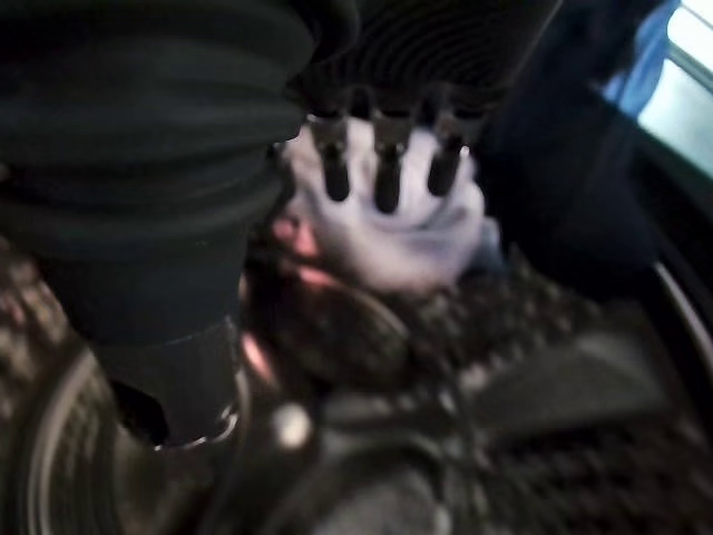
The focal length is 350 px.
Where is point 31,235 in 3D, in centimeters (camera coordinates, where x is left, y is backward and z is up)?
(4.2, -4.8, 0.7)

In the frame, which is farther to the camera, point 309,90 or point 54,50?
point 309,90

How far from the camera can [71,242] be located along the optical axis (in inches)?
1.90

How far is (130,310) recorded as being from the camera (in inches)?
2.37

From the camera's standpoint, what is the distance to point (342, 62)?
0.267 ft

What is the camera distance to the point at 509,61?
0.264ft

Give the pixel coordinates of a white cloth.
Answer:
(401, 229)

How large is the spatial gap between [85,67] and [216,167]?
1.8 cm

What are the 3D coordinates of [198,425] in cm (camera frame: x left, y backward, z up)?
(3.4, -8.4, -3.4)

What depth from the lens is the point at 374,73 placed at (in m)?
0.082

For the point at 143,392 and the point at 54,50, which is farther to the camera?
the point at 143,392

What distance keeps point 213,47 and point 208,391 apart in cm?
6.6

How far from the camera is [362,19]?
0.226 feet

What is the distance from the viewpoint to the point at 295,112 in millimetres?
56

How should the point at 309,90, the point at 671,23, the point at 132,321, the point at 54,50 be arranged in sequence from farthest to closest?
the point at 671,23
the point at 309,90
the point at 132,321
the point at 54,50

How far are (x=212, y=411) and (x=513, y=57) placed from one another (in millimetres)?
107

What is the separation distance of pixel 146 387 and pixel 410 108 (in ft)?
0.348

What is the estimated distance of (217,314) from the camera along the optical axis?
6.8cm
